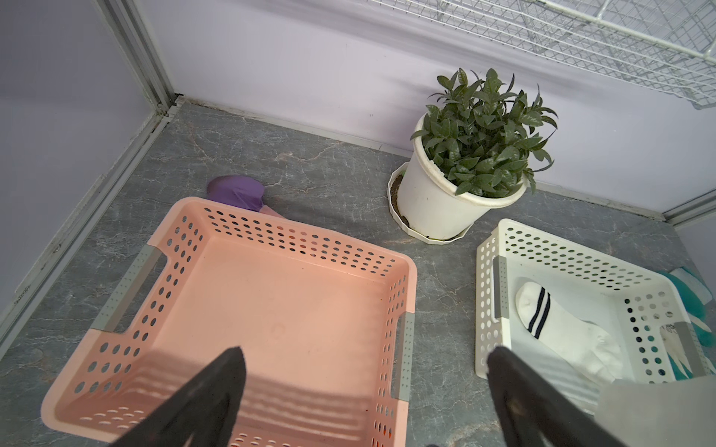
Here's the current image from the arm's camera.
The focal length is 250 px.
* **the plant pot at x=438, y=213 distance along gripper axis:** 26.7 centimetres
* **in-plane offset from the tool axis to the potted plant at x=476, y=138:** right by 15.5 centimetres, up by 2.7 centimetres
* **remaining stroke from the fingertips to the pink basket at x=274, y=286:** 21.0 centimetres
* **remaining stroke from the fingertips to the potted plant at x=476, y=138:** 28.6 centimetres
